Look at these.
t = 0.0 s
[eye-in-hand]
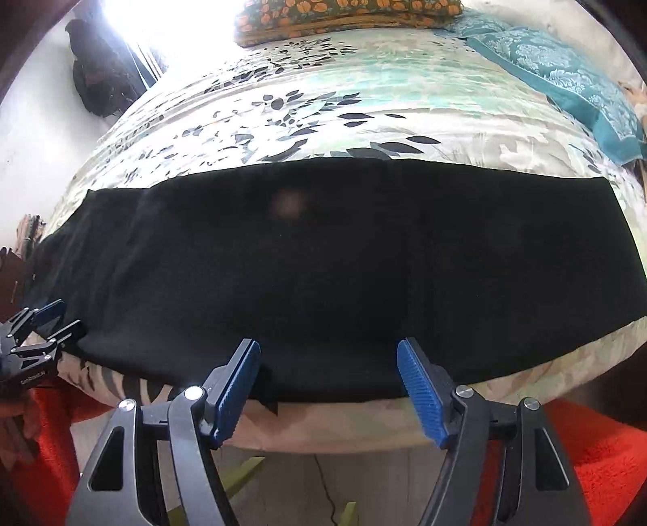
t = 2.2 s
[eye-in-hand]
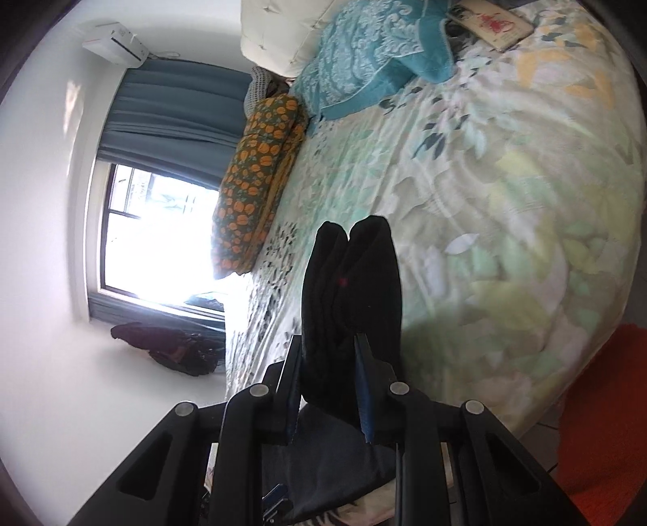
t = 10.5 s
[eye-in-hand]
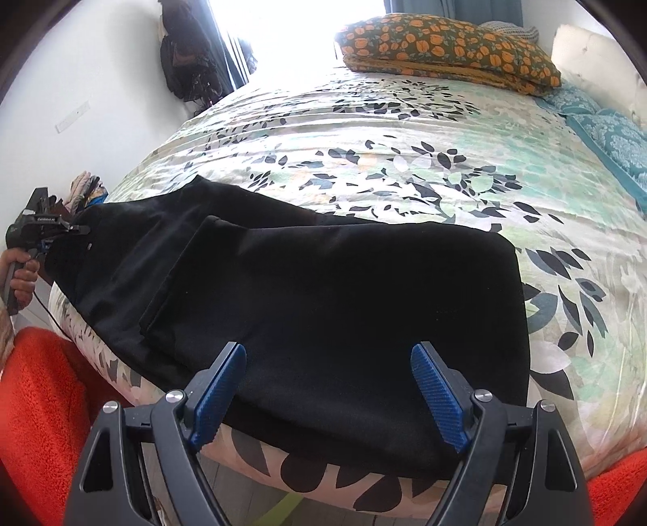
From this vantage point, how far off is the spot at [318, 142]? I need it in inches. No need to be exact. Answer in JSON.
{"value_in": 14}
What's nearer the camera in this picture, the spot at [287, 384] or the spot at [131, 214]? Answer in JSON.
{"value": "spot at [287, 384]"}
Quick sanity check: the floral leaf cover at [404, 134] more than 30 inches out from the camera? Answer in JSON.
{"value": false}
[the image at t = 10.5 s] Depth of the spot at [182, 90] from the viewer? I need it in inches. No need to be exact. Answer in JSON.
{"value_in": 62}
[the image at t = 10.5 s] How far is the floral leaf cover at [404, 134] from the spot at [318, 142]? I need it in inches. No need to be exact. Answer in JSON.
{"value_in": 6}
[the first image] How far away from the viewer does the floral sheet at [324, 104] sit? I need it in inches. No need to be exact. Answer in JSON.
{"value_in": 10}
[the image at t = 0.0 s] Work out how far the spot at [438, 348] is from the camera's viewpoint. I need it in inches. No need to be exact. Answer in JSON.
{"value_in": 5}
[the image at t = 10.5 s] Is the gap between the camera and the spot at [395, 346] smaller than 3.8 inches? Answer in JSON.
{"value": false}
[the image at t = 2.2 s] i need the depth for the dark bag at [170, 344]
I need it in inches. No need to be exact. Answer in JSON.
{"value_in": 93}
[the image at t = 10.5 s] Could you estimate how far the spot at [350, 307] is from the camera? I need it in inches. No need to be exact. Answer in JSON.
{"value_in": 6}
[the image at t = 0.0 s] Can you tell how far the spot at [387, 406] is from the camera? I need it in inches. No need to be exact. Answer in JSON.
{"value_in": 4}
